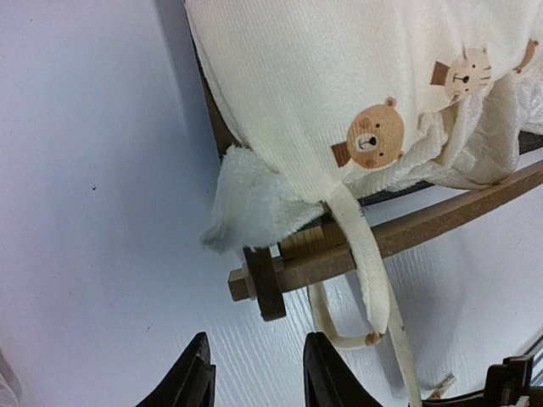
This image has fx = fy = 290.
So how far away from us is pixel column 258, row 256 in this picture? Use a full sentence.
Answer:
The depth at pixel column 258, row 256 is 100 millimeters.
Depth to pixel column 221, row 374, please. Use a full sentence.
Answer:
The range from the camera to pixel column 221, row 374 is 194 millimeters.
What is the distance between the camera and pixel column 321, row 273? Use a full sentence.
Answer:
The depth at pixel column 321, row 273 is 110 millimeters.
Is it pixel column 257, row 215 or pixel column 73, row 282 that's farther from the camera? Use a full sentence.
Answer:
Comparing how far pixel column 257, row 215 and pixel column 73, row 282 are from the camera, the farther is pixel column 73, row 282.
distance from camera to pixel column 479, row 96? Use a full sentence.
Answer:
By my estimate, pixel column 479, row 96 is 106 millimeters from the camera.
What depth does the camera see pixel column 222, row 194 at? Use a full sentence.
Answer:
The distance from the camera to pixel column 222, row 194 is 96 millimeters.
